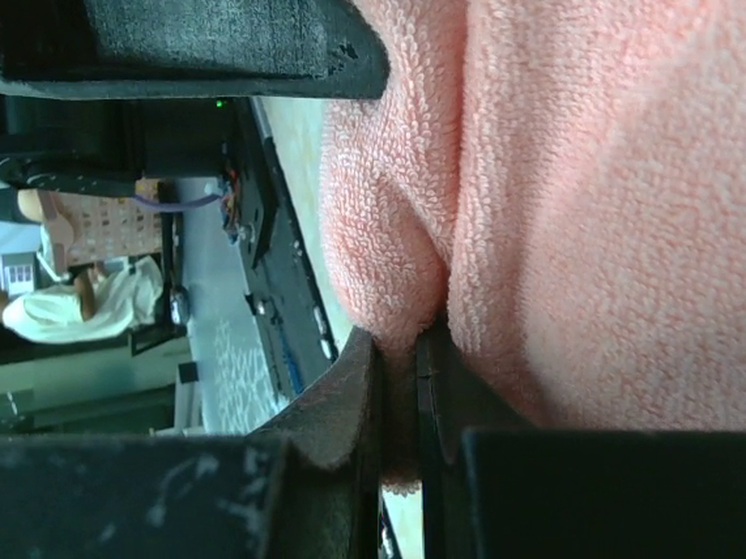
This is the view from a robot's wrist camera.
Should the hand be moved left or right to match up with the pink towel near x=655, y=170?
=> right
